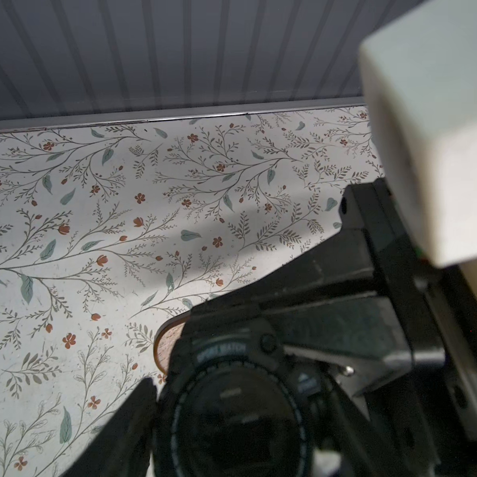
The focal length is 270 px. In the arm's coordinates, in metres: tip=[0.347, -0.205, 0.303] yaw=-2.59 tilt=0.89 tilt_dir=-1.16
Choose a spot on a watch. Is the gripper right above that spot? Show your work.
Watch: pixel (234, 412)
Going straight down, the gripper lands at: (231, 389)
Gap right in the picture ≈ -0.003 m
Gap up in the picture ≈ -0.004 m
Picture right, in the arm's axes = (cos(yaw), sin(yaw)) = (cos(-2.59), sin(-2.59)) = (-0.852, -0.524)
Picture up, in the arm's axes = (-sin(yaw), cos(yaw)) = (0.524, -0.852)
Move = gap right · picture right + gap up · picture up = -0.003 · (-0.852, -0.524) + (-0.004) · (0.524, -0.852) = (0.000, 0.005) m
New position = tip + move = (0.347, -0.205) + (0.000, 0.005) = (0.347, -0.200) m
Distance to move = √(0.000² + 0.005²) = 0.005 m
Lined up (within 0.02 m)? 0.005 < 0.02, so yes
